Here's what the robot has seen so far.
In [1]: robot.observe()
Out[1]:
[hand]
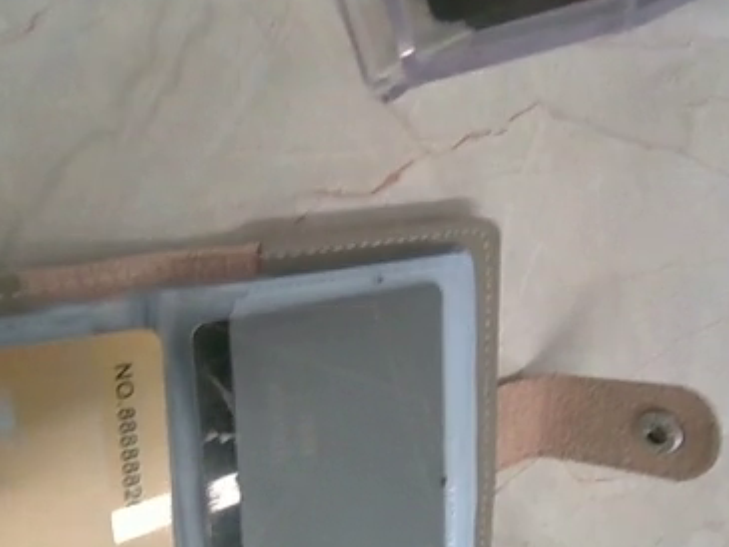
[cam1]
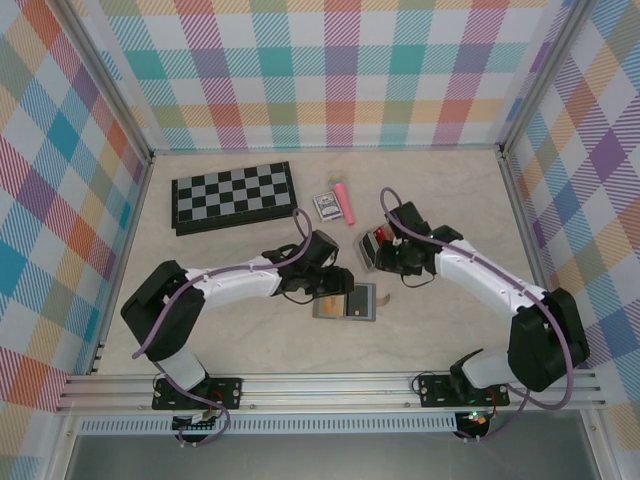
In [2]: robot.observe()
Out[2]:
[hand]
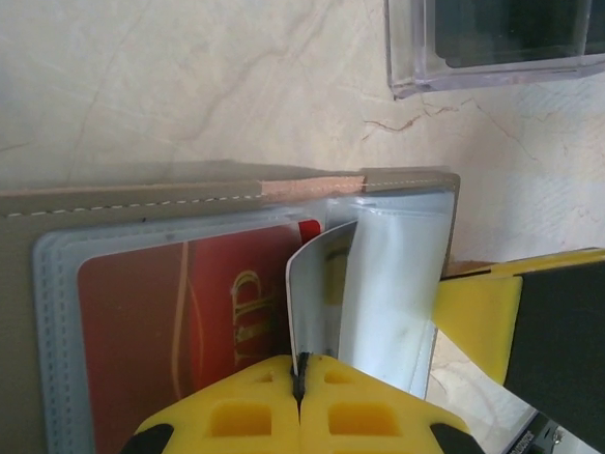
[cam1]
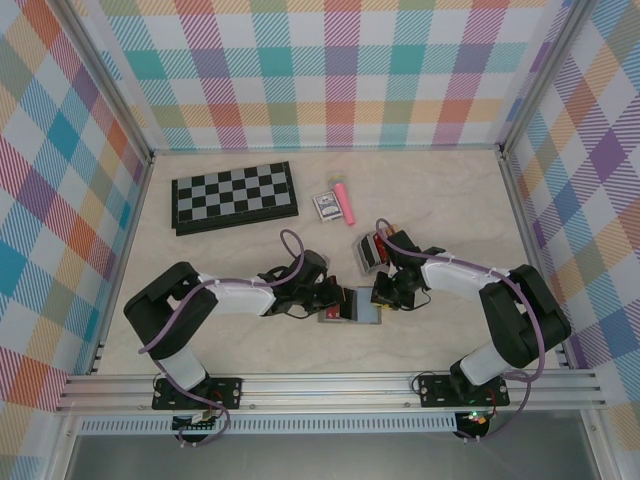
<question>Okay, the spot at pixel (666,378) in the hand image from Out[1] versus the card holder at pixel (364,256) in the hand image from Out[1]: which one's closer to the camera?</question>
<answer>The card holder at pixel (364,256) in the hand image from Out[1].</answer>
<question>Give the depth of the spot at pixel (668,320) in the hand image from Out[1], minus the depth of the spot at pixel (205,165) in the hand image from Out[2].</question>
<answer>14.1 centimeters.</answer>
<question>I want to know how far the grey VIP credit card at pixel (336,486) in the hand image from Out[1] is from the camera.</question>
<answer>About 14.5 centimeters.</answer>
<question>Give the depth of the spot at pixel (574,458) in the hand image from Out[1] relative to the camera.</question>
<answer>About 19.2 centimeters.</answer>
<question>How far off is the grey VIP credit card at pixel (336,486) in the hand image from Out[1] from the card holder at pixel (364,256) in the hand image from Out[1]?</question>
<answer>About 4.6 centimeters.</answer>
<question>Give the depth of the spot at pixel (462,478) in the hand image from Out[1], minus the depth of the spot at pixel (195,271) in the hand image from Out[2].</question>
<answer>8.3 centimeters.</answer>
